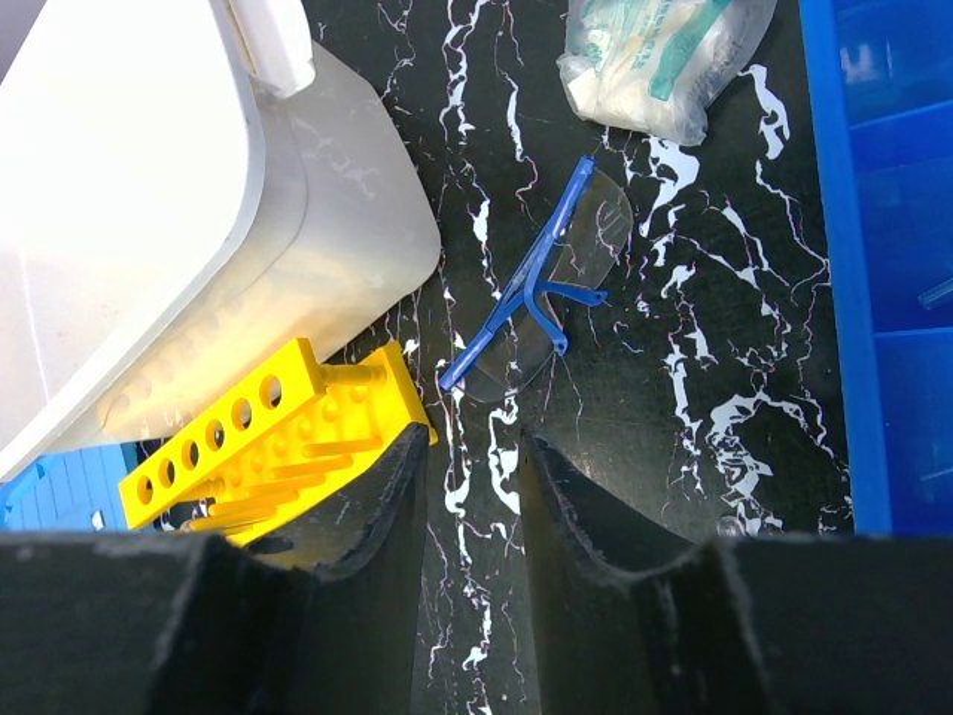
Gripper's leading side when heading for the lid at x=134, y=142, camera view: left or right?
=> left
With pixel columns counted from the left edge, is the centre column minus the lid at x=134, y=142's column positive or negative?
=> positive
